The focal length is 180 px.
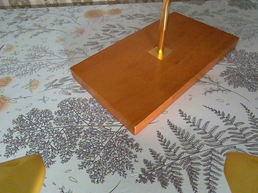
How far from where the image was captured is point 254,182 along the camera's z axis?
0.072 meters

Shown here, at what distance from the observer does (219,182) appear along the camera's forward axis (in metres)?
0.154

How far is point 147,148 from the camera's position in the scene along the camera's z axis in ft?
0.582

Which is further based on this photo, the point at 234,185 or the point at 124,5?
the point at 124,5

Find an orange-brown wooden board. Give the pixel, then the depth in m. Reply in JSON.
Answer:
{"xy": [154, 70], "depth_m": 0.224}

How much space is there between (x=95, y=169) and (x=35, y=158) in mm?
88

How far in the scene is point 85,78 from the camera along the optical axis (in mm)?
219

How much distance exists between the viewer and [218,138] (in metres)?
0.181

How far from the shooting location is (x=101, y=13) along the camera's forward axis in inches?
14.24

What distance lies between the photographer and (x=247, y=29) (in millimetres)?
307

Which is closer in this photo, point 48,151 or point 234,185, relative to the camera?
point 234,185

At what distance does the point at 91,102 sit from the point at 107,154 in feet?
0.224

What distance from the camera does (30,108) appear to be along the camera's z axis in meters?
0.215

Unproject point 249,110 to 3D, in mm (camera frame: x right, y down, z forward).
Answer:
(136, 16, 200)

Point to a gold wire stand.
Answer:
(166,17)

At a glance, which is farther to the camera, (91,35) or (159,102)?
(91,35)

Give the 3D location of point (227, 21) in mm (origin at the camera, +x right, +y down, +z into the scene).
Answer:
(182, -138, 326)

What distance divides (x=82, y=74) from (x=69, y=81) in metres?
0.028

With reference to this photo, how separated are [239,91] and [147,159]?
14.4 cm
